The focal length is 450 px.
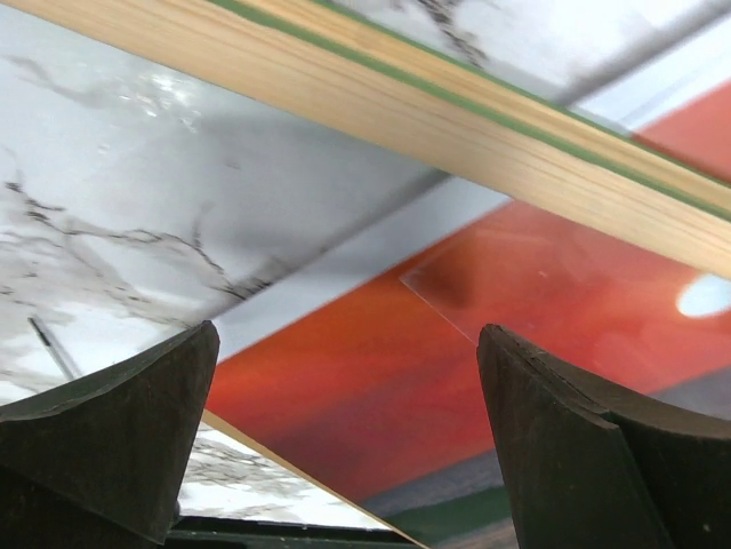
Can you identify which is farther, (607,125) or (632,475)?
(607,125)

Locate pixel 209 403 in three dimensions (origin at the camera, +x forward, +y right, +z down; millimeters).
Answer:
(195, -69, 54)

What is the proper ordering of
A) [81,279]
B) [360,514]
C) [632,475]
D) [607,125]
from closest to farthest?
[632,475]
[607,125]
[81,279]
[360,514]

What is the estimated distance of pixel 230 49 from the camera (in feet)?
0.30

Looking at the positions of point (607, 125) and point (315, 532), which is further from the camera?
point (315, 532)

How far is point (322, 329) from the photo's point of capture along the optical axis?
16.9 cm

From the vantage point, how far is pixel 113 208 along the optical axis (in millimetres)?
137

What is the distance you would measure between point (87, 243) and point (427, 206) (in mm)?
111

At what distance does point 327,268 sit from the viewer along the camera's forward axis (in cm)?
15.2

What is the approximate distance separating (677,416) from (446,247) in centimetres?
8.5

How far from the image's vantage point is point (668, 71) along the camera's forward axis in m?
0.12

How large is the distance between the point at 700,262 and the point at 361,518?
0.24 metres

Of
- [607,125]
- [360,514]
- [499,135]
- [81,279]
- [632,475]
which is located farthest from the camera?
[360,514]

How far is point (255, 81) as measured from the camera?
0.317ft

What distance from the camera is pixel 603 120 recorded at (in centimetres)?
12.4

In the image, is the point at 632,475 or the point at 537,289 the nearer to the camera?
the point at 632,475

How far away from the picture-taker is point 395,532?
0.963 ft

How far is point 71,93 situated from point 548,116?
0.12 m

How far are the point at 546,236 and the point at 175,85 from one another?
0.385 ft

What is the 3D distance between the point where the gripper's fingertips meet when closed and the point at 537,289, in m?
0.07

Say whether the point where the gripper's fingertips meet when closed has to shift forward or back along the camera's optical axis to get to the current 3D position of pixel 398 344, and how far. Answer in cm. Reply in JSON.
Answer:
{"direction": "forward", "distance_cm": 2.6}

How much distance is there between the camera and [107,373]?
100 millimetres

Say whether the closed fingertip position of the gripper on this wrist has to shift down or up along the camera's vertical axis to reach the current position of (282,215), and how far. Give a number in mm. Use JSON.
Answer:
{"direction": "up", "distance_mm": 39}

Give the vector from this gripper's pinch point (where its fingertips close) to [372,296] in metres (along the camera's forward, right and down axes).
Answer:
(0.010, 0.008, -0.013)

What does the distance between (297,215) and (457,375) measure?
97mm

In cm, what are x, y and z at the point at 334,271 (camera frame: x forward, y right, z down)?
(15.2, -1.2, -0.3)

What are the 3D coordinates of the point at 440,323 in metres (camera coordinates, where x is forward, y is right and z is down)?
(0.168, 0.027, 0.016)
